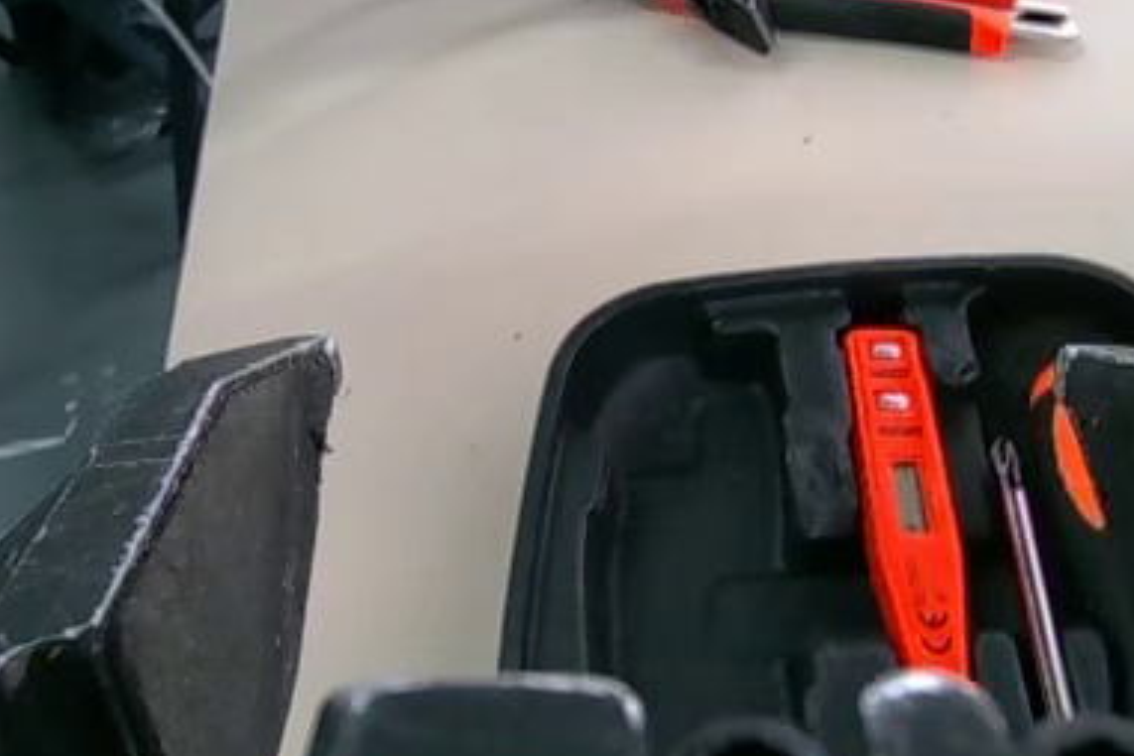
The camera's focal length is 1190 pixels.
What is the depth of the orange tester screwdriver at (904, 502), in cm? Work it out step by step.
Actual size ≈ 1.9 cm
Edge pixels: (861, 510), (951, 494)
Apparent size = √((951 - 861)² + (510 - 494)²) = 91 px
Depth = focal length × actual size / apparent size = 1190 × 1.9 / 91 = 24.8 cm
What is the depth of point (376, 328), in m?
0.314
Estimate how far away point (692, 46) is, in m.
0.385
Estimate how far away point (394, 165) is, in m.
0.358
